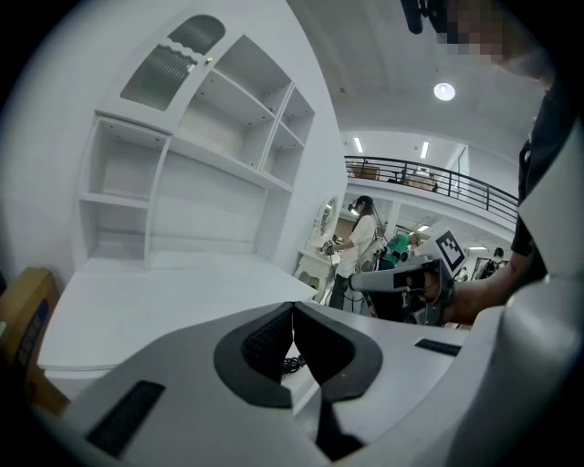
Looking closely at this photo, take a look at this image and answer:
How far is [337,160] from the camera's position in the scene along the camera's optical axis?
1731mm

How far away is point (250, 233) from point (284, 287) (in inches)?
19.66

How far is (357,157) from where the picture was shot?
3984 millimetres

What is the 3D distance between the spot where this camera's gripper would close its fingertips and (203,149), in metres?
0.600

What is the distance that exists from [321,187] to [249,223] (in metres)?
1.039

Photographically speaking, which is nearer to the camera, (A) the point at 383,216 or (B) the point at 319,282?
(B) the point at 319,282

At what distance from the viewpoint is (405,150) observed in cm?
373.1

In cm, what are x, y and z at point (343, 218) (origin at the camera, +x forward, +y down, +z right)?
(541.0, -61.1, 214.8)

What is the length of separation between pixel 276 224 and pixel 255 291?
1.596 ft

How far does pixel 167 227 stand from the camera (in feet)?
1.835

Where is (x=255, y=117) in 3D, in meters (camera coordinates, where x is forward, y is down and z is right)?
(0.605, -0.631, -0.189)

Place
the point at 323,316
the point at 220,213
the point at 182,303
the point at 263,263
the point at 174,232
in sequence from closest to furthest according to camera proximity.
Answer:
1. the point at 323,316
2. the point at 182,303
3. the point at 174,232
4. the point at 220,213
5. the point at 263,263

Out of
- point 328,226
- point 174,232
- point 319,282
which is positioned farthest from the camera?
point 328,226

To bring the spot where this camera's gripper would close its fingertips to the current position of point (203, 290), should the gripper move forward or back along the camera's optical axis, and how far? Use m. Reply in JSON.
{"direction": "forward", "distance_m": 0.317}

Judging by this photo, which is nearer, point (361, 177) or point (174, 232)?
point (174, 232)

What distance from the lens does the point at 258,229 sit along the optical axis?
1.015 m

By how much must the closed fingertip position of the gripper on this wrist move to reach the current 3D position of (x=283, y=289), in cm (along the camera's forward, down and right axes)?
(52.7, 21.8, -4.4)

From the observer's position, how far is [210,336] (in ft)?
0.169

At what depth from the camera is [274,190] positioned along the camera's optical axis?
957 millimetres

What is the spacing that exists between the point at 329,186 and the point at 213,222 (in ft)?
4.950

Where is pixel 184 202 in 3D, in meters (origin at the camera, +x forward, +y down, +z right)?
(0.599, -0.162, -0.545)

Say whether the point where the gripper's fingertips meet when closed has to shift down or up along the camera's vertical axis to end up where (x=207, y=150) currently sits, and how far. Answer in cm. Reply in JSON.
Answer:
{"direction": "up", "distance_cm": 37.0}

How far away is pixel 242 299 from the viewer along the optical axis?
0.466 meters

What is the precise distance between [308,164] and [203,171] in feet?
3.144

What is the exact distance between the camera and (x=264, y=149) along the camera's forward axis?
61.6 centimetres

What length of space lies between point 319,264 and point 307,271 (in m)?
0.169

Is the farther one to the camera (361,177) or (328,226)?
(361,177)
